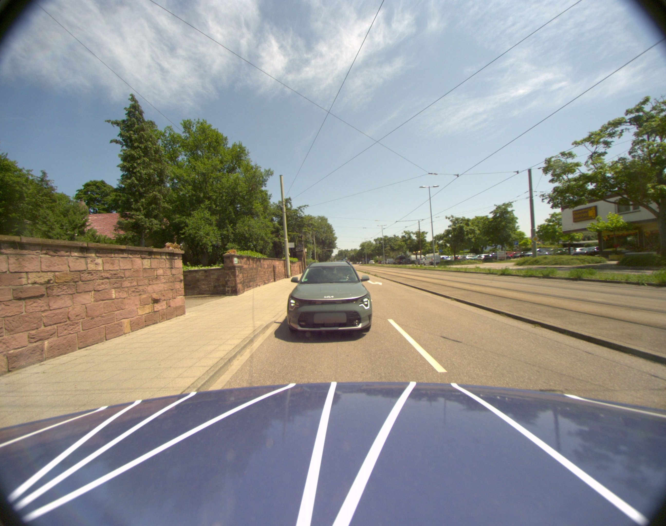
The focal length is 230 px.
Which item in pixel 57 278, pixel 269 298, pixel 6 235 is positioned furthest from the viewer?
pixel 6 235

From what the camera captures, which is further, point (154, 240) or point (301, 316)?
point (154, 240)

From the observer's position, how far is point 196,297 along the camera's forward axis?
12.0 meters

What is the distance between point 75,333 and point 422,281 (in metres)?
16.5

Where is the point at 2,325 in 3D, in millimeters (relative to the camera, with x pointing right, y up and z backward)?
(-4634, -833, -3267)

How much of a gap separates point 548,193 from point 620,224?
946cm

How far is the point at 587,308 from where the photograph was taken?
6575 mm

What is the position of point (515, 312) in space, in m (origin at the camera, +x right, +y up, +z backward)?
(5.12, -1.33, -6.59)

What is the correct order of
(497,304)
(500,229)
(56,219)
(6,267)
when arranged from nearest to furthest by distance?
1. (6,267)
2. (497,304)
3. (56,219)
4. (500,229)

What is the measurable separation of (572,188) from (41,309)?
26.4 m

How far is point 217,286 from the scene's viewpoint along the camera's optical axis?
1196 cm

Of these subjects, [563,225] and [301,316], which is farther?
[563,225]

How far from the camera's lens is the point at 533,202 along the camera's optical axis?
25.3 metres

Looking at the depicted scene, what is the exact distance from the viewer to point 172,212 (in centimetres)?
2466

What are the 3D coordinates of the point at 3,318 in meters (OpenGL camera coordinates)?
(-4.65, -0.75, -3.28)

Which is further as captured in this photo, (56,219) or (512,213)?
(512,213)

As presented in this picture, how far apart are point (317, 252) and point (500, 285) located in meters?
61.3

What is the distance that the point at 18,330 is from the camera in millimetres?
3417

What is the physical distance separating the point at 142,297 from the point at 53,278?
6.12ft

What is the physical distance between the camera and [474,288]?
1160 centimetres

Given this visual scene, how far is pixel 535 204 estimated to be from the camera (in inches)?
1003

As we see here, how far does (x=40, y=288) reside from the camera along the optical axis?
371 cm

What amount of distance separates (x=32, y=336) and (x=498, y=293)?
42.7 feet
